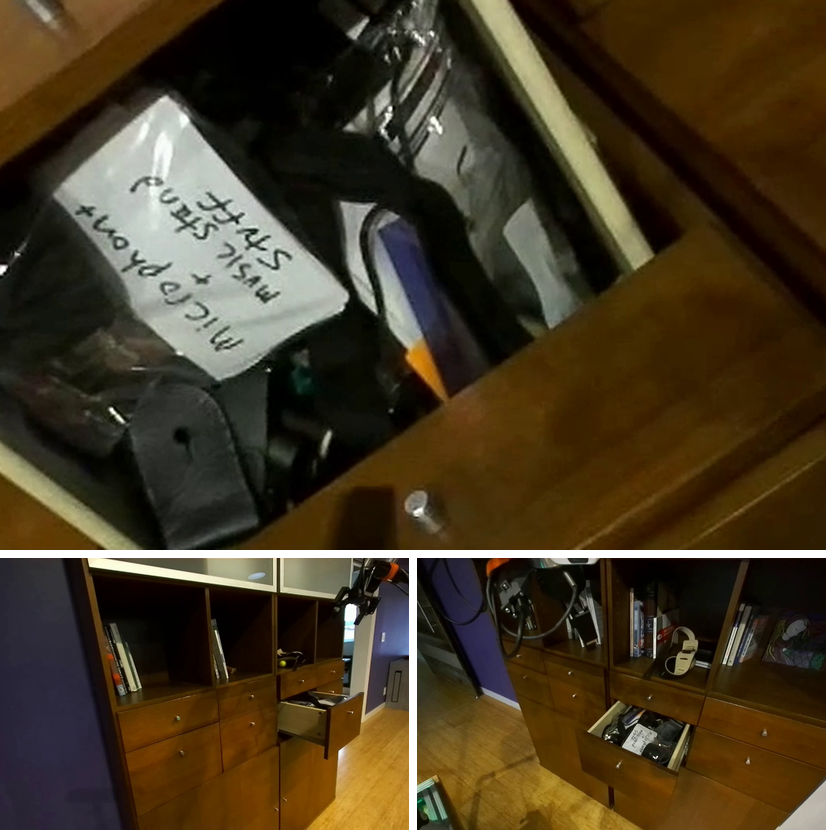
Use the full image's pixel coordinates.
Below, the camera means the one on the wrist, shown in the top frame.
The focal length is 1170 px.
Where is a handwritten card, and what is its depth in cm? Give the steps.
Pixel: (196, 239)
Edge pixels: (101, 144), (278, 347)
Apparent size = sqrt((278 - 101)^2 + (347 - 144)^2) = 269 px
True size ≈ 11.6 cm
Depth = focal length * true size / apparent size = 1170 * 11.6 / 269 = 50.5 cm
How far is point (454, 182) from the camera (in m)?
0.53
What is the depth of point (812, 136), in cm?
53.3
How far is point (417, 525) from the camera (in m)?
0.51
